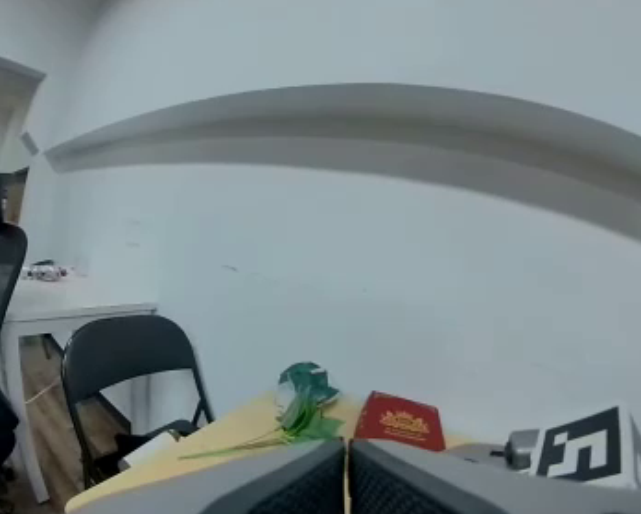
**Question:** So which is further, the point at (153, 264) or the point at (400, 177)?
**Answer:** the point at (153, 264)

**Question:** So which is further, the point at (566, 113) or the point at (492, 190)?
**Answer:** the point at (492, 190)

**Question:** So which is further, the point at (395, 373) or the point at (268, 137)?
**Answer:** the point at (268, 137)

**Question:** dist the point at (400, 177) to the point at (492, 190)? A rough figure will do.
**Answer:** 230 mm

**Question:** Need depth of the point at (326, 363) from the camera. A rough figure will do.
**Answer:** 733 mm

